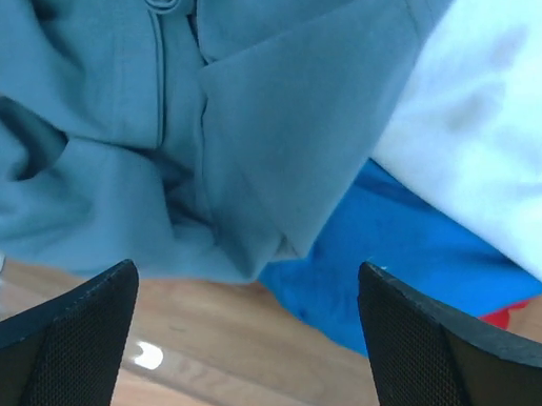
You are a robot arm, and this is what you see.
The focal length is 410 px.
Input: what's the forward distance to the cream-white cloth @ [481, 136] from the fingertips along the gripper's axis
Give it in cm.
Output: 5.5 centimetres.
Input: Which way is the cream-white cloth, left or right of the gripper jaws?
Output: Right.
